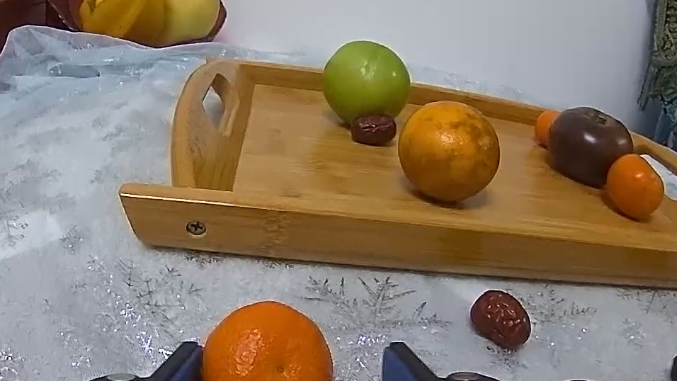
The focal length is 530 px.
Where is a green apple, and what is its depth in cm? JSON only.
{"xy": [365, 77], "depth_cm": 33.4}
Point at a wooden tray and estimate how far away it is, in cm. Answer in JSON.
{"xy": [275, 179], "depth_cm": 27.7}
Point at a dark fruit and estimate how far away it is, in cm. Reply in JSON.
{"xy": [586, 137], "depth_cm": 32.5}
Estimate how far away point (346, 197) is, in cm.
26.9
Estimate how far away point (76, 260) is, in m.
0.212
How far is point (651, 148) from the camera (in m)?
0.368
